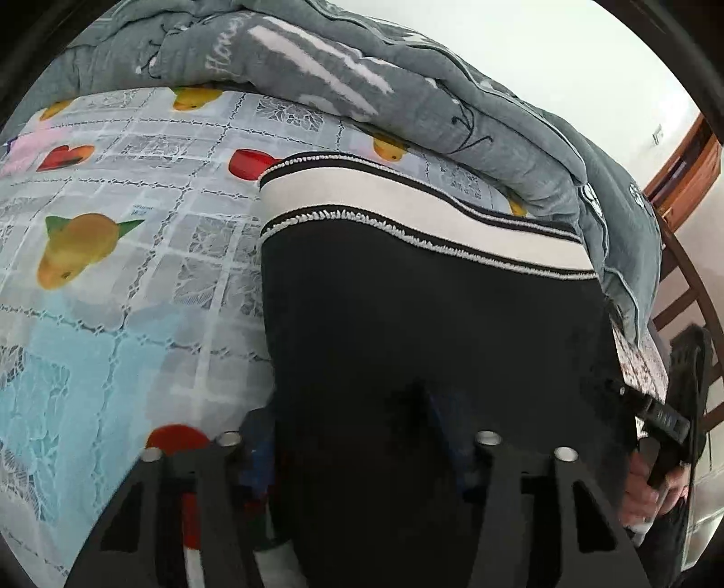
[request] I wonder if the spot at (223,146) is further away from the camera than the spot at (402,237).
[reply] yes
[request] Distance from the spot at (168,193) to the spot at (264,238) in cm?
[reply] 11.5 cm
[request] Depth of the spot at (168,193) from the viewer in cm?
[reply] 15.0 cm
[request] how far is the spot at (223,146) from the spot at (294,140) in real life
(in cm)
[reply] 7.5 cm
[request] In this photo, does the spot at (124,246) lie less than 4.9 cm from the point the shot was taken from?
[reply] no
